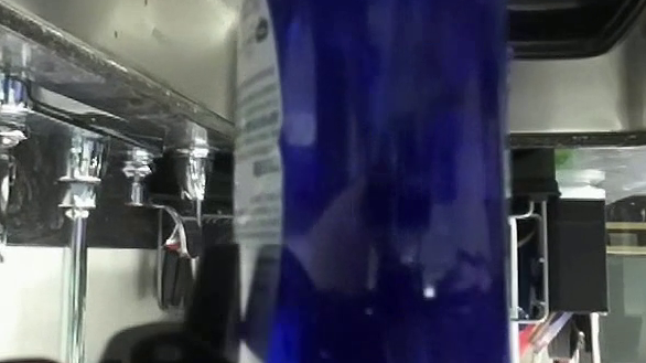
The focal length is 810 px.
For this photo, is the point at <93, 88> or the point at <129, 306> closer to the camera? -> the point at <93, 88>
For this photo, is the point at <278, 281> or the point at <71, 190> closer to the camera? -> the point at <278, 281>
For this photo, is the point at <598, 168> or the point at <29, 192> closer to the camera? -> the point at <29, 192>
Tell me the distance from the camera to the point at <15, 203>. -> approximately 24.2 inches
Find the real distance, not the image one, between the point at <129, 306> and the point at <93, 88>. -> approximately 15.1 inches
